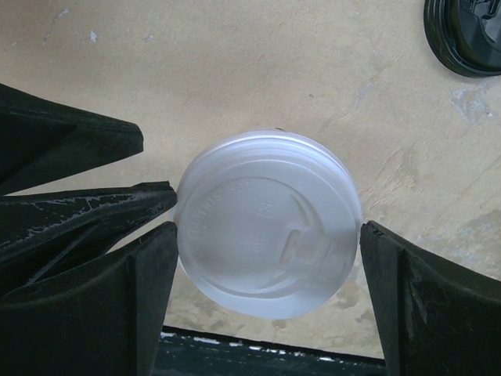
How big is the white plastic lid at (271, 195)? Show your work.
Real size ≈ 8.5 cm
Opposite edges: (246, 313), (286, 132)
Apparent size = sqrt((286 - 246)^2 + (313 - 132)^2) = 185 px
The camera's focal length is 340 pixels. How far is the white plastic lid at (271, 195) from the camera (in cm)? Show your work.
Depth = focal length * real size / apparent size = 340 * 8.5 / 185 = 15.6 cm
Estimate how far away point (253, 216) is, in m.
0.14
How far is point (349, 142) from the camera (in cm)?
25.7
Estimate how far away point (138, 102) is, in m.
0.24
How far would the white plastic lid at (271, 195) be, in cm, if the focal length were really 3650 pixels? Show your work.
Depth = focal length * real size / apparent size = 3650 * 8.5 / 185 = 167.7 cm
